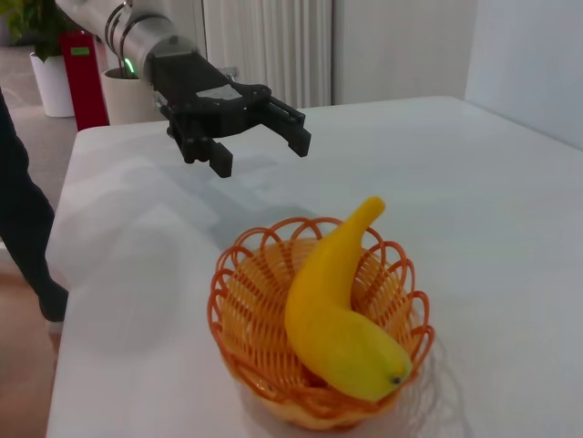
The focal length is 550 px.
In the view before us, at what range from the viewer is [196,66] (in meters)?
0.48

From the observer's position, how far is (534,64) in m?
0.73

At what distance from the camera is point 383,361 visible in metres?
0.22

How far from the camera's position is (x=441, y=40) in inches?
43.51

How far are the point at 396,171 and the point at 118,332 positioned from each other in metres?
0.37

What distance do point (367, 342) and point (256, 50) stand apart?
1658 mm

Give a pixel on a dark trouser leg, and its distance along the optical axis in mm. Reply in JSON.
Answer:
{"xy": [23, 229], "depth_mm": 1378}

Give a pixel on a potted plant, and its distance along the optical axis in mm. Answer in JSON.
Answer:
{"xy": [27, 18], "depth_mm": 3017}

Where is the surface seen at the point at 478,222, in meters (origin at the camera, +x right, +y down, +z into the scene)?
(0.164, 0.002, 0.502)

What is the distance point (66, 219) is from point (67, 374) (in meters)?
0.23

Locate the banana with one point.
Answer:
(332,306)

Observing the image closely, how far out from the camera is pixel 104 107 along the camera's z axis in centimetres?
308.6

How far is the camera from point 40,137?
3.08 metres

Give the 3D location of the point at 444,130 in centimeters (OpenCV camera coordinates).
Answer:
(20.0, -12.1, 75.1)

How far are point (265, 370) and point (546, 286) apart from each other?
222mm

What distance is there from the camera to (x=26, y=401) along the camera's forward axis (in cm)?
132.0

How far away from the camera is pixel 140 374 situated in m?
0.33

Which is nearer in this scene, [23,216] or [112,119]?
[23,216]

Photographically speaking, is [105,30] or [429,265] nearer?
[429,265]

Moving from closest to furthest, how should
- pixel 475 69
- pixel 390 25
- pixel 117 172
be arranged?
1. pixel 117 172
2. pixel 475 69
3. pixel 390 25
